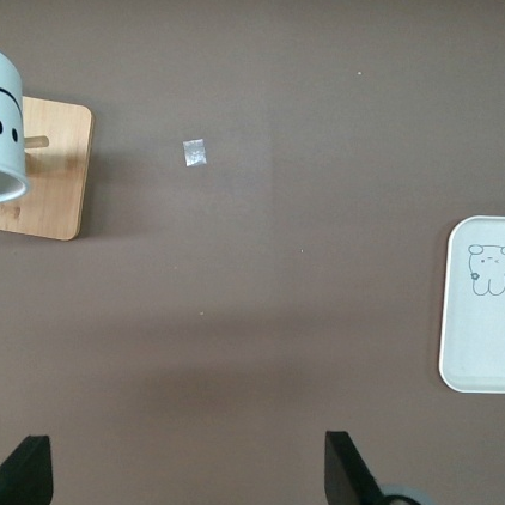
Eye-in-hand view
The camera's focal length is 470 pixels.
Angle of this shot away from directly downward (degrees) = 5
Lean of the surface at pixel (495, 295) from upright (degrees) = 89
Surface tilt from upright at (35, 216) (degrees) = 88
